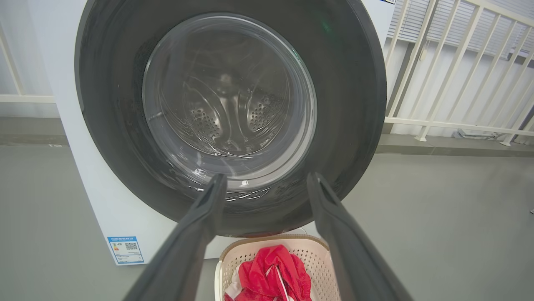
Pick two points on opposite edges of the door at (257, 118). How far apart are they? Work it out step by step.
Physical size: about 46.8 cm
Edges: (84, 118), (384, 118)
Apparent size = 384 - 84 = 300 px
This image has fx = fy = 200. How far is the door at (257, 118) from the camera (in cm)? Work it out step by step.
Distance = focal length * physical size / apparent size = 200 * 46.8 / 300 = 31.2 cm
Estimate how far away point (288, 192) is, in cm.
41.9
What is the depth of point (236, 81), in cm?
40.0
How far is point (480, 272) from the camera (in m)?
0.62
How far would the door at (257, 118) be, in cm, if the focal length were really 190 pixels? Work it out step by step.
Distance = focal length * physical size / apparent size = 190 * 46.8 / 300 = 29.6 cm
